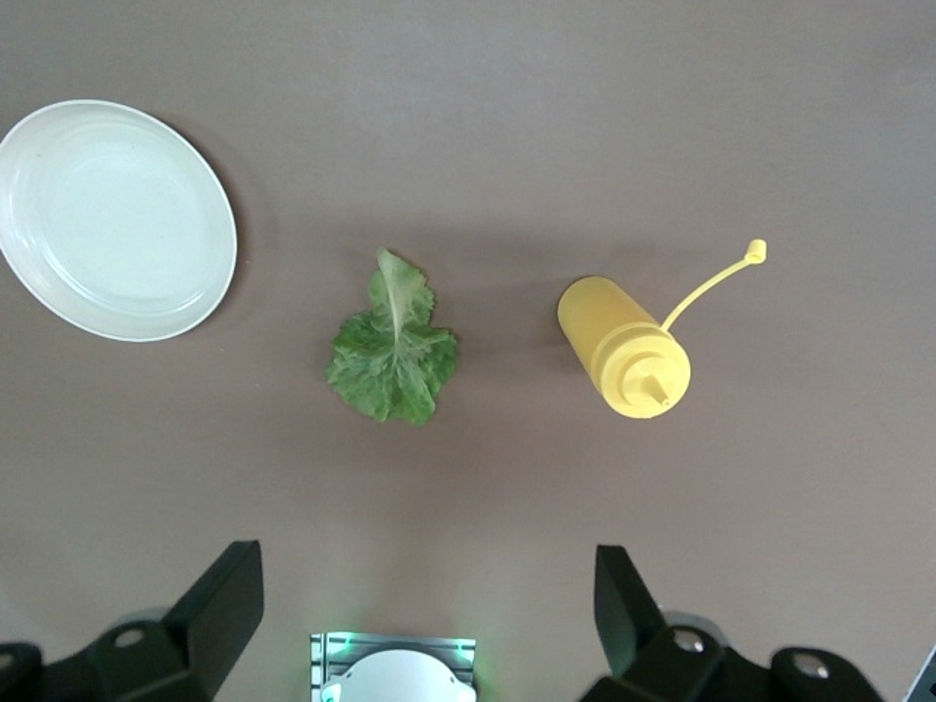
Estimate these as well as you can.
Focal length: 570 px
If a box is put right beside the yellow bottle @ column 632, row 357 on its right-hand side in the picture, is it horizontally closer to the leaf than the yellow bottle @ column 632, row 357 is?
no
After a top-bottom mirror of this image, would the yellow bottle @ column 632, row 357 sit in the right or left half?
right
